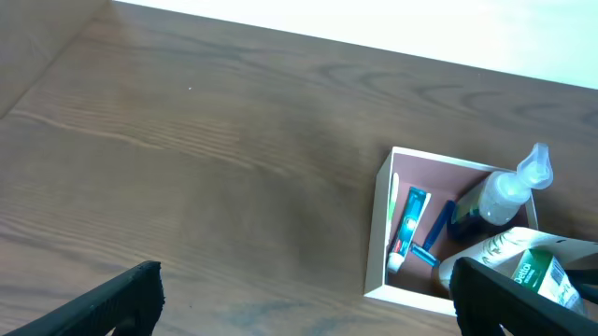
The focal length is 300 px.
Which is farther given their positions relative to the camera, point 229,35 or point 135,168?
point 229,35

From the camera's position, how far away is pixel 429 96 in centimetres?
59.7

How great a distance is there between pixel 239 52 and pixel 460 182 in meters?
0.485

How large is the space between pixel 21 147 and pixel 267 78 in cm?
43.5

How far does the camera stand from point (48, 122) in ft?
1.716

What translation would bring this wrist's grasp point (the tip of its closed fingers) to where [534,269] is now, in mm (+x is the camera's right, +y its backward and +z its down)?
(204, -166, 54)

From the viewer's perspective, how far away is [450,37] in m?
0.606

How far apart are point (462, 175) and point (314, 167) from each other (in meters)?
0.224

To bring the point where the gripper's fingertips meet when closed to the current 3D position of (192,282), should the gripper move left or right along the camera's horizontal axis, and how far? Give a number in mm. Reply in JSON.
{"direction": "left", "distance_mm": 147}

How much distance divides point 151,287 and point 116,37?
0.715m

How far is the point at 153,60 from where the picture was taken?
607 mm

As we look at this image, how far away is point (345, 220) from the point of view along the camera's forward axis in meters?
0.464

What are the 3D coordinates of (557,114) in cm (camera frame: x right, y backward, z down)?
(50.6, -59.3, -10.7)

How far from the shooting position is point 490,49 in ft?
2.001

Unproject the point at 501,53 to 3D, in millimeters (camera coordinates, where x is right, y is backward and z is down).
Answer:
(407, -611, -234)

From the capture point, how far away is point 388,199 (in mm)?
391

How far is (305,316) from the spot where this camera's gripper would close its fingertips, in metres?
0.343

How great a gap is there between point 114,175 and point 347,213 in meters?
0.374

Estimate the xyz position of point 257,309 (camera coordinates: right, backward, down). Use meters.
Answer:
(-0.058, -0.400, 0.187)

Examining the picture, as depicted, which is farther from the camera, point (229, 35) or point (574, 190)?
point (229, 35)

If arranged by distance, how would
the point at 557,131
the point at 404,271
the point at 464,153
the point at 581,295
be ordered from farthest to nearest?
the point at 557,131 → the point at 464,153 → the point at 404,271 → the point at 581,295

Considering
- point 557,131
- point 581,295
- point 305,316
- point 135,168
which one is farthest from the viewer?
point 557,131

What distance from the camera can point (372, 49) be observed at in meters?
0.655

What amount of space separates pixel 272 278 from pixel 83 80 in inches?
20.37

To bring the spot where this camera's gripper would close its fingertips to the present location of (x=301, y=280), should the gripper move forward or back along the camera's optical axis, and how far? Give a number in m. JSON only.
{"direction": "forward", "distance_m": 0.324}

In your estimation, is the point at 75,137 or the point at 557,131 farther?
the point at 557,131

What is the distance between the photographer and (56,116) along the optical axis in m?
0.530
